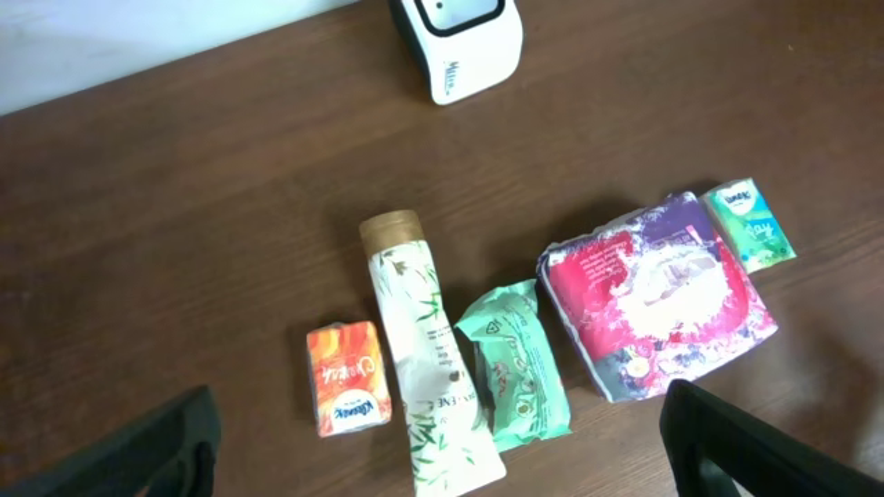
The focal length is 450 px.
Which of the teal packet seen at x=499, y=323 or the small orange packet seen at x=351, y=394 would come nearer the other if slid leftward in the camera's view?
[A] the teal packet
[B] the small orange packet
-> [A]
Suppose the robot spins its wrist half a turn around the camera's viewing axis. Would the small orange packet seen at x=351, y=394 then appear left or right of the teal packet seen at x=499, y=323?
[A] left
[B] right
-> [B]
